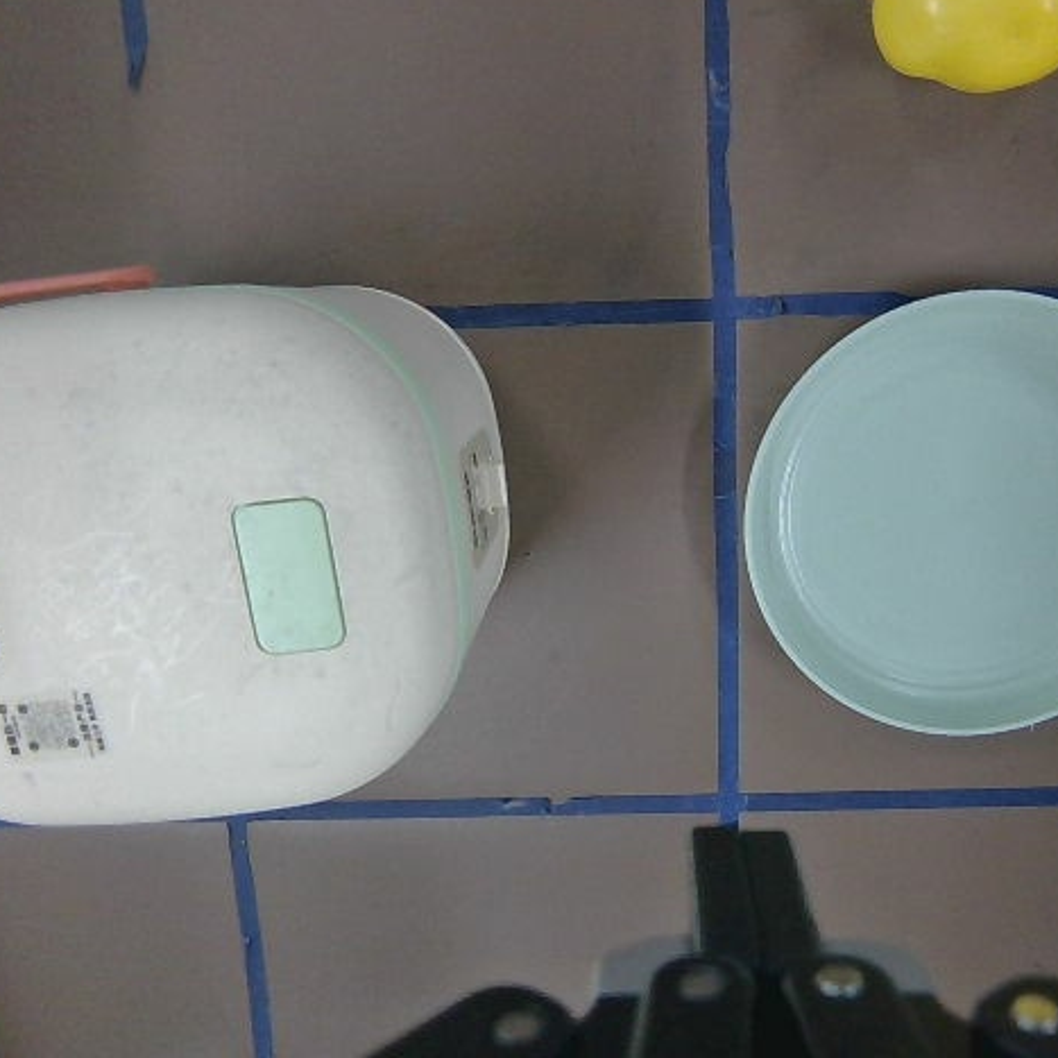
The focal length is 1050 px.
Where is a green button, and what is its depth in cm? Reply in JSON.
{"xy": [286, 558], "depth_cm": 30.0}
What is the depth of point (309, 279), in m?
0.465
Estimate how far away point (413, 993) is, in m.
0.550
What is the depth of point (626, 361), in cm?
47.2
